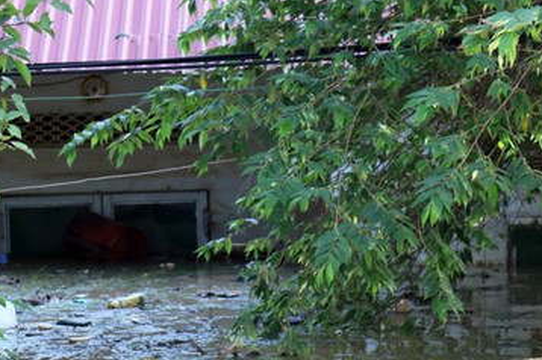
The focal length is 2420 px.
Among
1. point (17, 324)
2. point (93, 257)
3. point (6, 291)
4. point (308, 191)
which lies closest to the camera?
point (308, 191)

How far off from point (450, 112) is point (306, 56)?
146cm

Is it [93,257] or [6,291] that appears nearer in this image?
[6,291]

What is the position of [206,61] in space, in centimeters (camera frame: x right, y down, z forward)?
(-38, -70, 1421)

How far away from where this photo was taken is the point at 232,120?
12.6 meters

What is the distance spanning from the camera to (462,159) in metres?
10.9

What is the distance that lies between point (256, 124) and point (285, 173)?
49.8 inches

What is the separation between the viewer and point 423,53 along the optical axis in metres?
12.0

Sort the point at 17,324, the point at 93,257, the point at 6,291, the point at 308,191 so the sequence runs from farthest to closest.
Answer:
1. the point at 93,257
2. the point at 6,291
3. the point at 17,324
4. the point at 308,191

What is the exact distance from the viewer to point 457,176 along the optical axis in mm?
10671

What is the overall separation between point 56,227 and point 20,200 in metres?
0.59

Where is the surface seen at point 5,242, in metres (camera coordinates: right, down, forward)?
(-2.97, 0.70, 26.92)

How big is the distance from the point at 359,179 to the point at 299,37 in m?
1.43

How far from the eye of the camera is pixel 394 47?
1126 cm

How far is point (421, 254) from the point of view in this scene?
1616cm

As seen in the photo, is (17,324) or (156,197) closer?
(17,324)

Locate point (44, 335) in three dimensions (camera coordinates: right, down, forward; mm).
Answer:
(-1540, 1056, 16396)

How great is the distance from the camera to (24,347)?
1541cm

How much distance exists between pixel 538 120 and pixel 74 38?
11336 millimetres

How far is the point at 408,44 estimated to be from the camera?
476 inches

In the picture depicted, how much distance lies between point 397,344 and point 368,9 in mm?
3718

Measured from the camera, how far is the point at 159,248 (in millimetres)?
27133

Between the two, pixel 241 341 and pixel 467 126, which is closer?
pixel 467 126
